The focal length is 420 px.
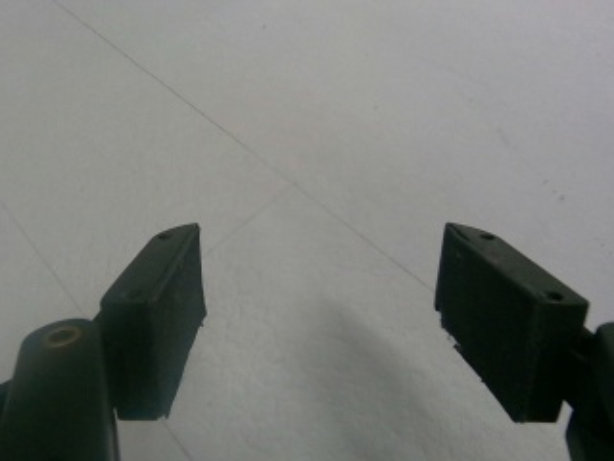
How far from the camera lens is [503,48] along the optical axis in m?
0.228

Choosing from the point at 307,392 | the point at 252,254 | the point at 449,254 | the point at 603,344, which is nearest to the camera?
the point at 603,344

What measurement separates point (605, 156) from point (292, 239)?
14.2 cm

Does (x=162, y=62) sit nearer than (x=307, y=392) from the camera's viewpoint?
No

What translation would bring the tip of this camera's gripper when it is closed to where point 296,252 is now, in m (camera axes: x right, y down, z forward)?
(-0.007, 0.002, 0.045)

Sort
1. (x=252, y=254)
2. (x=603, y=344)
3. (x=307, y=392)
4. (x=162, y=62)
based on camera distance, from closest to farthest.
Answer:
(x=603, y=344), (x=307, y=392), (x=252, y=254), (x=162, y=62)

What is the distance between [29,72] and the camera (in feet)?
0.692

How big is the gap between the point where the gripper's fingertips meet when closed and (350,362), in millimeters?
46

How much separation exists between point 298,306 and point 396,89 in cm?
12.4

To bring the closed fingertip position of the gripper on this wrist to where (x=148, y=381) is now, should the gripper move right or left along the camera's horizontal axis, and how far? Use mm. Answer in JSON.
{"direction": "left", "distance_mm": 29}

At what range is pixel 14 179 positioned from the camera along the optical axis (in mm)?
173

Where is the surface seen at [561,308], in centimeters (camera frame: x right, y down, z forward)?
(4.1, 1.2, 6.9)

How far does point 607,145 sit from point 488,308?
0.156 meters

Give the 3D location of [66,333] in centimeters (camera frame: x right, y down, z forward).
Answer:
(-3.9, 1.7, 6.5)

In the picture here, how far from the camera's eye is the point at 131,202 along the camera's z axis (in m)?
0.168

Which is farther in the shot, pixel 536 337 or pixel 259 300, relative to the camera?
pixel 259 300

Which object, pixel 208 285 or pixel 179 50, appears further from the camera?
pixel 179 50

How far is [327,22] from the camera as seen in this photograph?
23.9 cm

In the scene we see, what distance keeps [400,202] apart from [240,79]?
0.342 ft

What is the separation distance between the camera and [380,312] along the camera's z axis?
14.7 cm

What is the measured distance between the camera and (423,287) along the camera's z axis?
152mm

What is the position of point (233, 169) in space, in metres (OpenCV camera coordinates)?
(-0.032, -0.026, 0.179)

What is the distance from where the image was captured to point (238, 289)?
0.149 m

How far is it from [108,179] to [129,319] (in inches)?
5.00

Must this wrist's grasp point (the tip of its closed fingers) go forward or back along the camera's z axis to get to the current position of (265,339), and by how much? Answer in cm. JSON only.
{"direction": "forward", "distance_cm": 2.8}

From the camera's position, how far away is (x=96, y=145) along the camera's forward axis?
185mm

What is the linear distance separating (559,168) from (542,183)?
13mm
